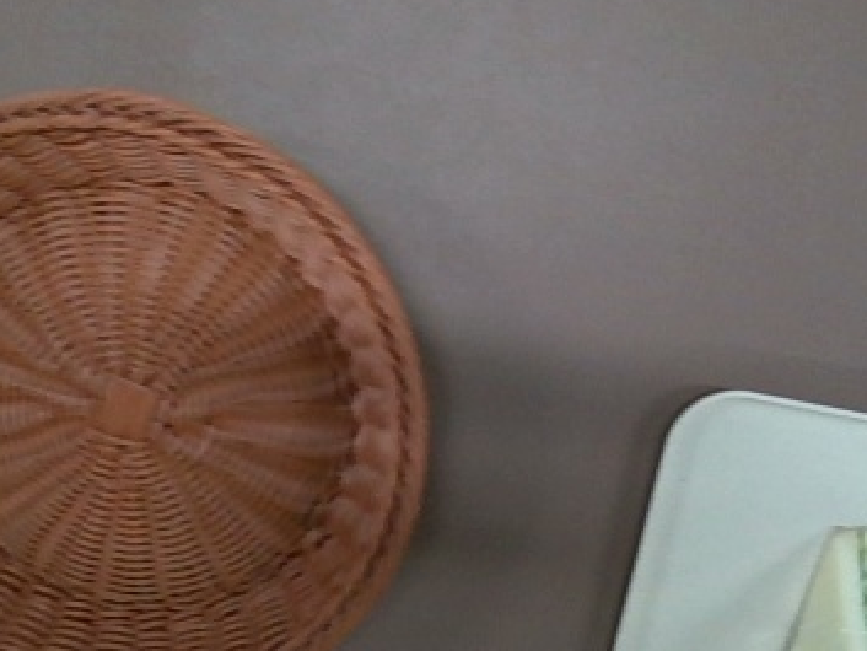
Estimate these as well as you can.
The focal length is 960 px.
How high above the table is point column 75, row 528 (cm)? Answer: 1.6
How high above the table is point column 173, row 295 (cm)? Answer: 1.6
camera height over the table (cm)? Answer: 47.0
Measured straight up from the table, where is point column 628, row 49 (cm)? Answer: 0.0
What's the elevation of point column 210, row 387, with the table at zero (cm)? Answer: 1.7
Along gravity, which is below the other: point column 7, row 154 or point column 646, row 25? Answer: point column 646, row 25
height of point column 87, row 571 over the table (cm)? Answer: 1.6
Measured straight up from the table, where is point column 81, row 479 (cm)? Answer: 1.7
